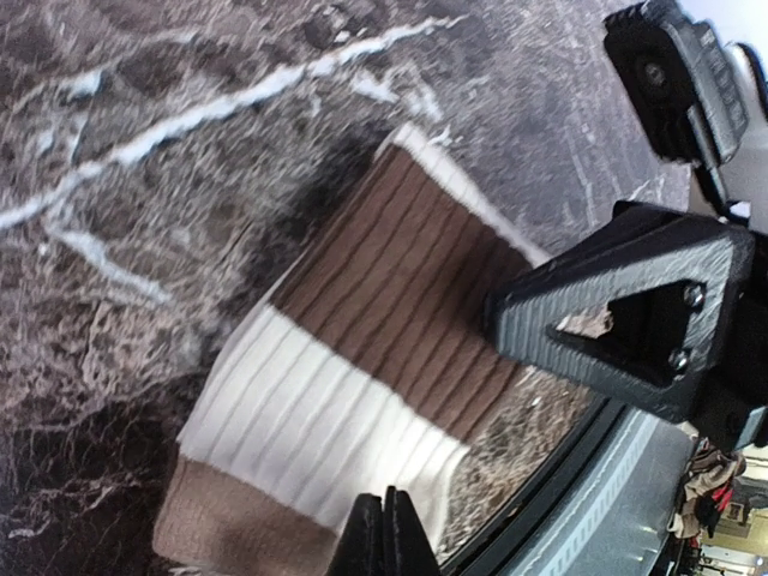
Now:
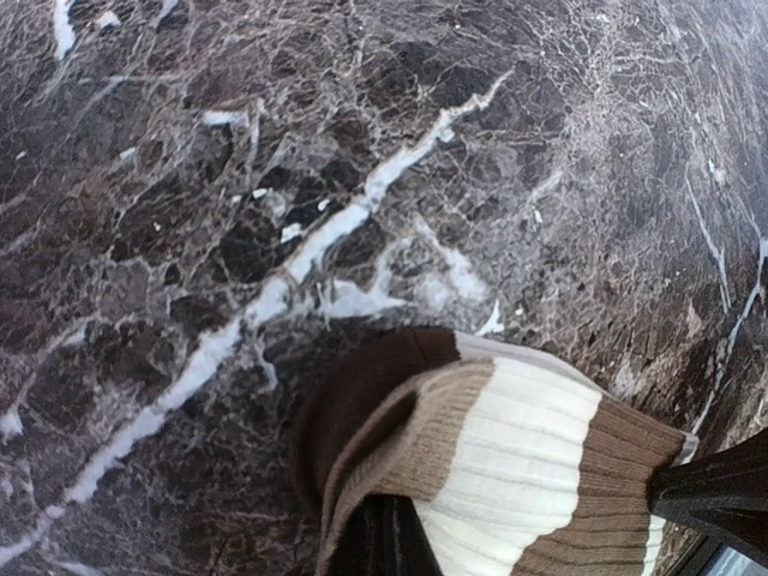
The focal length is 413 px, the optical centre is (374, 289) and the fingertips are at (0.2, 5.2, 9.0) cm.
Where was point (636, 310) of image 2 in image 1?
[528, 181]
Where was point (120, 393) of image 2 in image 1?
[207, 79]
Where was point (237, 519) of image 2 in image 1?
[263, 206]
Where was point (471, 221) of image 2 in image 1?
[437, 76]
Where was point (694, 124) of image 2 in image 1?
[575, 98]
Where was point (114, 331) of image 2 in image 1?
[215, 46]
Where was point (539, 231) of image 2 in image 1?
[472, 102]
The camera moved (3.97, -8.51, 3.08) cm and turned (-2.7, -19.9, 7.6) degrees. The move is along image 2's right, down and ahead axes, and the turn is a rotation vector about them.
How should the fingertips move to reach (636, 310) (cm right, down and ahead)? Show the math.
In image 1: (528, 181)
Lens distortion: too large to triangulate
Estimated depth ≈ 12.5 cm
Right of the camera ≈ 9.2 cm
Down from the camera ≈ 0.7 cm
From the fingertips = (right, down, depth) − fingertips = (9.2, 0.7, 12.5) − (0.2, 5.2, 9.0) = (9.0, -4.5, 3.5) cm
Is that point where the fingertips would close? no
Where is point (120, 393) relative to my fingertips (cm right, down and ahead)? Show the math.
In image 1: (207, 79)
Lens distortion: too large to triangulate
Estimated depth ≈ 8.1 cm
Right of the camera ≈ -5.9 cm
Down from the camera ≈ 2.4 cm
From the fingertips = (right, down, depth) − fingertips = (-5.9, 2.4, 8.1) − (0.2, 5.2, 9.0) = (-6.1, -2.8, -0.9) cm
Is that point where the fingertips would close? no
